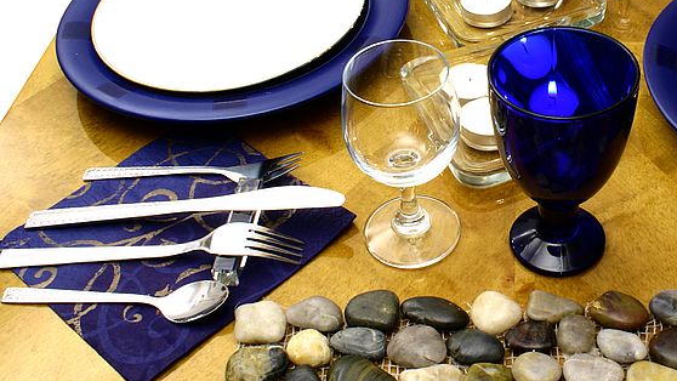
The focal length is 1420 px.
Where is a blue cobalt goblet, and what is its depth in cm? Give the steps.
Position in the image: (562, 136)
Endpoints: (555, 274), (564, 27)
Size in pixels = sqrt((564 - 555)^2 + (274 - 27)^2) = 247 px
Actual size: about 17.0 cm
Distance from the camera = focal length * actual size / size in pixels = 1420 * 17.0 / 247 = 97.7 cm
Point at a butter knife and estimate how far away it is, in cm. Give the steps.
Position in the image: (192, 205)
Endpoints: (27, 220), (342, 195)
Size in pixels = sqrt((342 - 27)^2 + (220 - 195)^2) = 316 px
Actual size: about 22.7 cm
Distance from the camera = focal length * actual size / size in pixels = 1420 * 22.7 / 316 = 102.0 cm
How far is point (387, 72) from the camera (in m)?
1.019
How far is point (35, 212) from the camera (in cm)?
102.7
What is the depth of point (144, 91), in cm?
110.1
